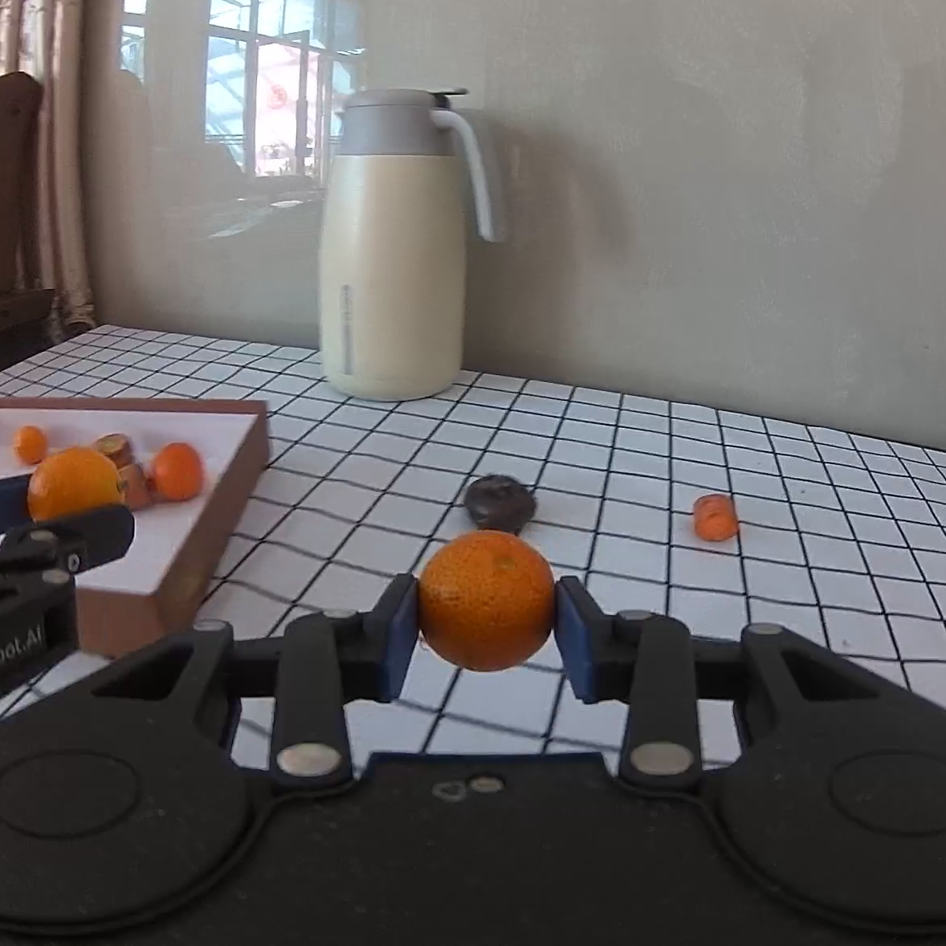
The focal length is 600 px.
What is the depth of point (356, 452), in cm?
44.7
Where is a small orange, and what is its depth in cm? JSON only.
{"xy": [486, 592], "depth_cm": 13.1}
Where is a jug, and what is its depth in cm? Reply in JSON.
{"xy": [392, 244], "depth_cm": 46.9}
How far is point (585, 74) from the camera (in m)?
0.487
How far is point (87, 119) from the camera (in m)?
0.636
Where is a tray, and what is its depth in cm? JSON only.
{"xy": [147, 596], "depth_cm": 22.3}
